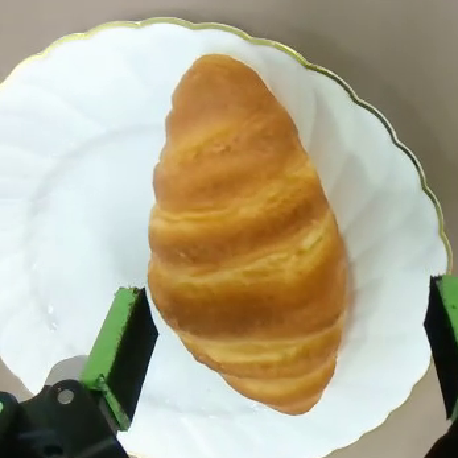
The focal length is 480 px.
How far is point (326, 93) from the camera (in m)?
0.15
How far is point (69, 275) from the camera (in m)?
0.20
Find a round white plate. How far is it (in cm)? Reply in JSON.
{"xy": [38, 194], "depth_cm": 18.5}
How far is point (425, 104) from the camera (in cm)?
16.5
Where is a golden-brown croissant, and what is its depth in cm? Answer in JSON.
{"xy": [246, 236], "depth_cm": 13.9}
